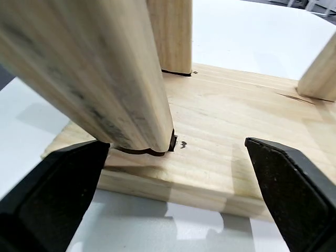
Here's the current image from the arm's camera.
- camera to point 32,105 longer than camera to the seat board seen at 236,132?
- Yep.
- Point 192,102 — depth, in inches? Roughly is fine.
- ~5 inches.
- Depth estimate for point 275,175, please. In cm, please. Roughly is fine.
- ~7 centimeters.
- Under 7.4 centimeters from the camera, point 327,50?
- Nope.
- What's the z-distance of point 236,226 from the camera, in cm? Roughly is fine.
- ~11 centimeters.
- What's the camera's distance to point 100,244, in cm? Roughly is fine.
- ~9 centimeters.
